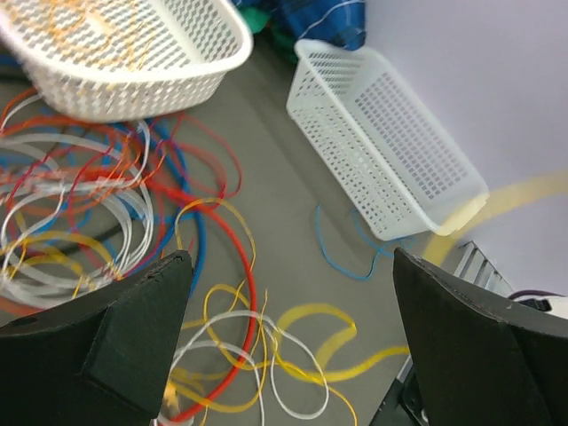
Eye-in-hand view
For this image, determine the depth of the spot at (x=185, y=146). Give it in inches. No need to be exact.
Maybe 17 in.
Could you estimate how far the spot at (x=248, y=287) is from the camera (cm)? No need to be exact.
That's 37 cm.
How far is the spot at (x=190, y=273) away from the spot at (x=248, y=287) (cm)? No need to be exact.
It's about 23 cm.
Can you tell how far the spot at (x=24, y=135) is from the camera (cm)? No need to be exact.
Approximately 32 cm.
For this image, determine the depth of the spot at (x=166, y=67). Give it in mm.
It's 437 mm away.
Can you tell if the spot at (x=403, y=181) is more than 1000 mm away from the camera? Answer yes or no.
no
